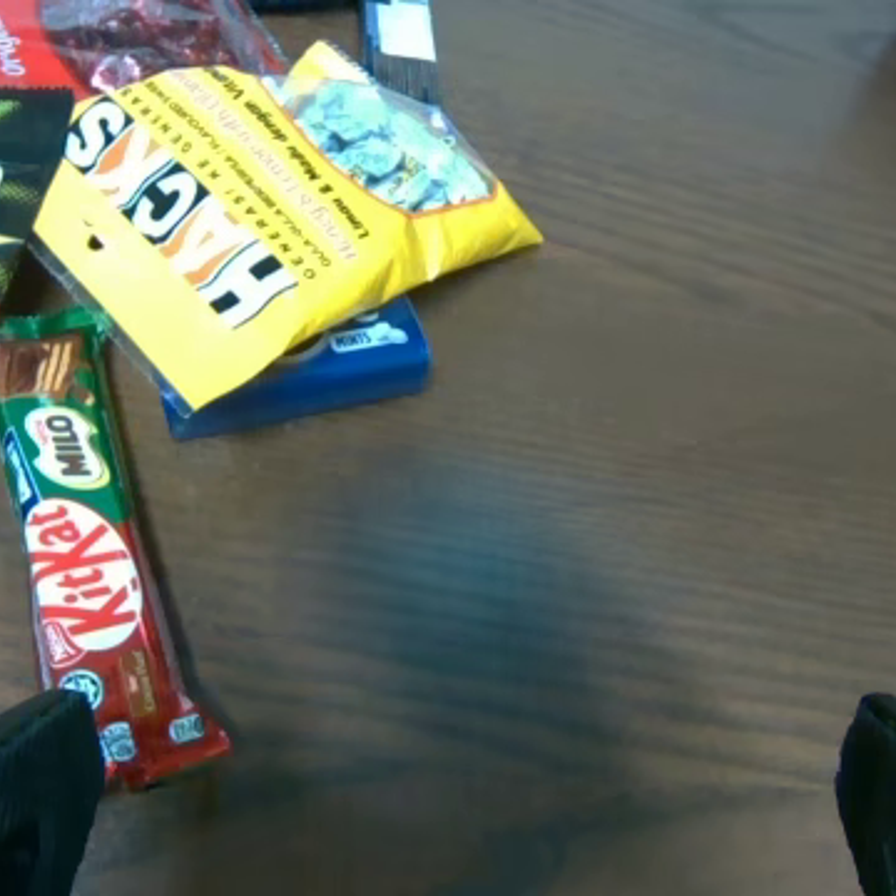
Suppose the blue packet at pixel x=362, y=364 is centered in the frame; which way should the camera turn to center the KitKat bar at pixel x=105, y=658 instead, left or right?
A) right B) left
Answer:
B
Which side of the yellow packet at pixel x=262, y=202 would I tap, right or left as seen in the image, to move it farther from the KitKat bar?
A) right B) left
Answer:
B
